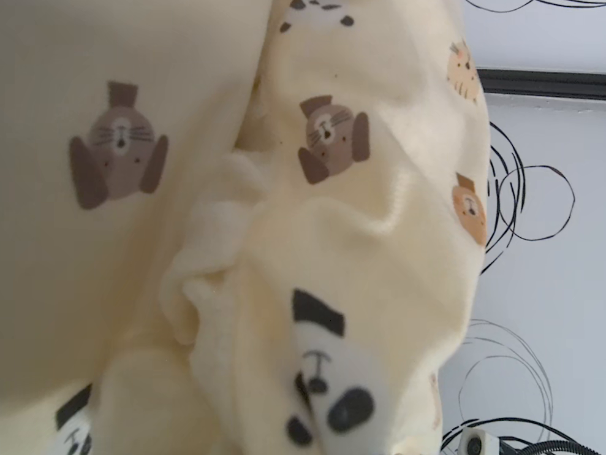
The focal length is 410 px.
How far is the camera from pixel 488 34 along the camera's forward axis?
56.6 cm

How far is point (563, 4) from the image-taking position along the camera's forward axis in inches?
18.63

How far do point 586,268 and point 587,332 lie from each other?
0.086 metres

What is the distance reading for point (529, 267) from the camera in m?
0.618

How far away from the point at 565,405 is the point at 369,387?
632mm

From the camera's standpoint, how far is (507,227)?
25.22 inches

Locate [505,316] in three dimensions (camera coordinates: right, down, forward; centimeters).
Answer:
(31.3, 12.6, 62.2)

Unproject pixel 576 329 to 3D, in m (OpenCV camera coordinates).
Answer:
(0.401, 0.139, 0.582)

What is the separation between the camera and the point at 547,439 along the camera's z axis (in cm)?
57.6

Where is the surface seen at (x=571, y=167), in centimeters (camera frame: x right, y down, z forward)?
(43.5, -9.0, 61.6)

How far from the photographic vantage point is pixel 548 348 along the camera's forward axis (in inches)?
23.30

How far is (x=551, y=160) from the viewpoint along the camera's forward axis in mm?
629

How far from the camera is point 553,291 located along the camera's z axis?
1.968 ft

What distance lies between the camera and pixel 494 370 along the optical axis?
0.617m
